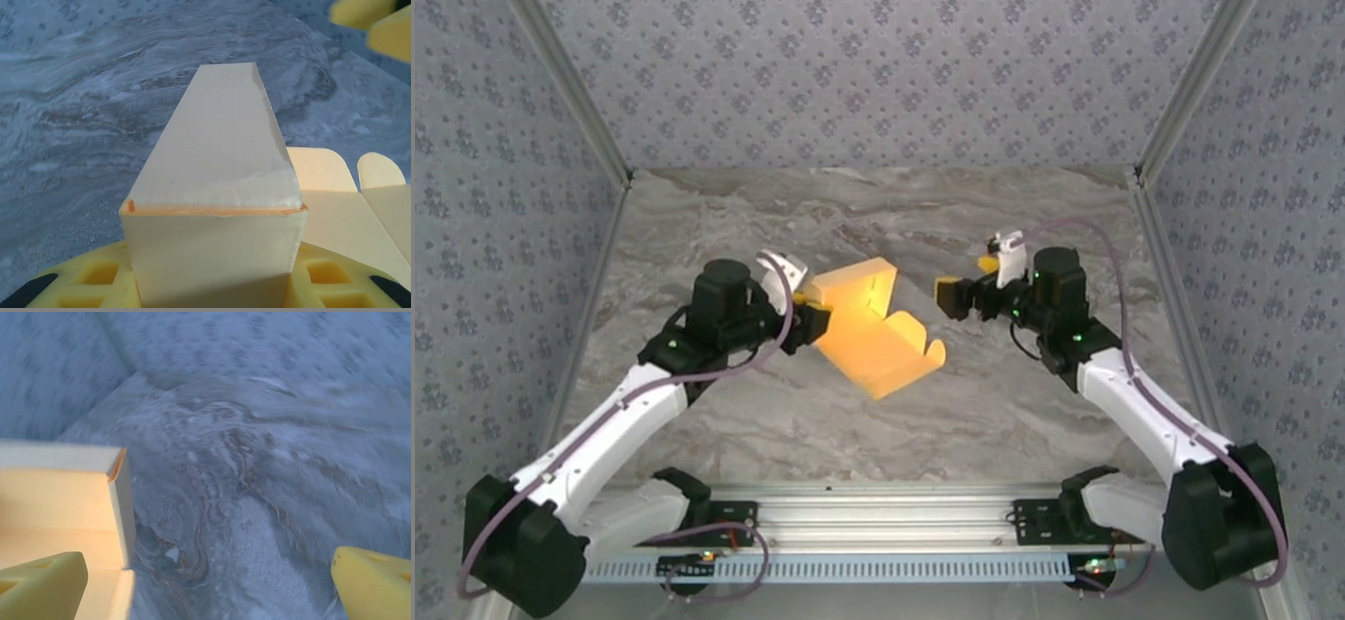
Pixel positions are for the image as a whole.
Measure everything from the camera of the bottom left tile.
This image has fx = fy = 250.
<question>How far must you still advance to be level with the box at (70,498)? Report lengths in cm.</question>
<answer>Estimated 9.9 cm.</answer>
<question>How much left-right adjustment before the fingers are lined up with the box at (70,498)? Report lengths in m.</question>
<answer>It's 0.108 m left.</answer>
